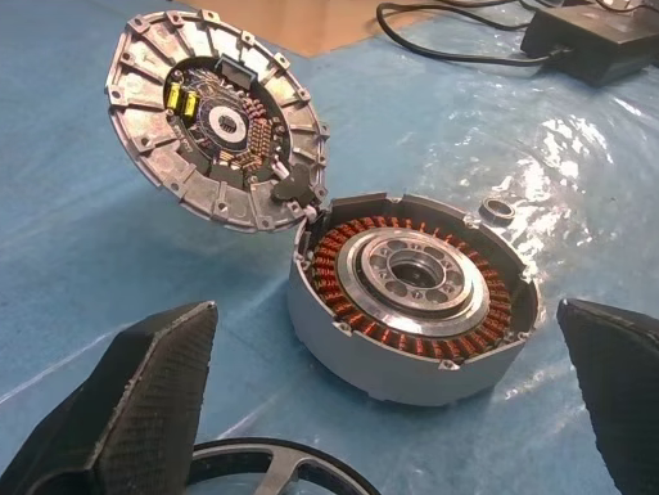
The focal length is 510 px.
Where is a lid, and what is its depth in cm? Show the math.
Pixel: (215, 117)
Opposite edges: (115, 54), (325, 190)
Size in pixels = √((325 − 115)² + (190 − 54)²) = 250 px
Real size ≈ 8.9 cm
Distance from the camera = focal length × real size ÷ size in pixels = 510 × 8.9 ÷ 250 = 18.2 cm
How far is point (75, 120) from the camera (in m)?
0.271
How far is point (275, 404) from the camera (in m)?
0.169
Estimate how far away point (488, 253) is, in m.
0.214
